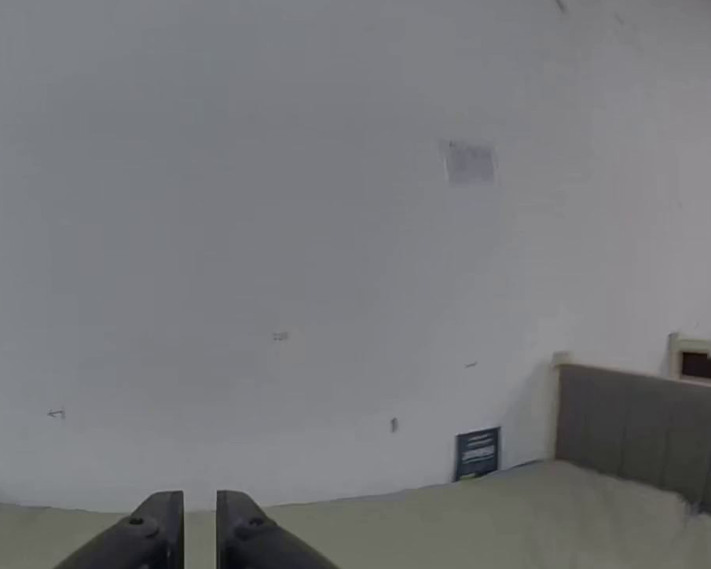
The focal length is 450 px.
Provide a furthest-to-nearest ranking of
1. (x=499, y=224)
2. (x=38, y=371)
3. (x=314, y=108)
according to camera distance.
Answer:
(x=499, y=224) > (x=314, y=108) > (x=38, y=371)

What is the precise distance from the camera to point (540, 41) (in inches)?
64.63

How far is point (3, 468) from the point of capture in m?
0.923

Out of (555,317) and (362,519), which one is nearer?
(362,519)

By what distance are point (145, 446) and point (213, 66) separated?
1.146 metres

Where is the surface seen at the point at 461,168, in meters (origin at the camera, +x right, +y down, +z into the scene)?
(0.362, -0.372, 1.446)

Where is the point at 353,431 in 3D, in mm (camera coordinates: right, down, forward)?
(10, 422, 1269)

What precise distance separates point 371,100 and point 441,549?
1248 millimetres

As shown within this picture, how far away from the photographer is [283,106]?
127.0 centimetres

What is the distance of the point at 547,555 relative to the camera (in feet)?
2.625

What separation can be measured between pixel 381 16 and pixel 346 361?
1155 millimetres

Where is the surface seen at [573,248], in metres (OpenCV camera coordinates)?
(0.823, -0.133, 1.586)

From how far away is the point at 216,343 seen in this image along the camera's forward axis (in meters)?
1.160

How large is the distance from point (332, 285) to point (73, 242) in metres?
0.747

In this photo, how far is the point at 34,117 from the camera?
3.372 ft

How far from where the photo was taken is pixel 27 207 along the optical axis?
1.008 metres

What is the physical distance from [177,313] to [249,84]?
72.0 centimetres

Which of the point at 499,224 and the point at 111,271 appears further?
the point at 499,224

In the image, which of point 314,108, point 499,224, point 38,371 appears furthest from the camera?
point 499,224

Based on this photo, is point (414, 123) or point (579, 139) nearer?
point (414, 123)

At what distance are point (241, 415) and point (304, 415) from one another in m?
0.178

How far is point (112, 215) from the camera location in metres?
1.091

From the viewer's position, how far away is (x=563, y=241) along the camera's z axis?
157.2 cm
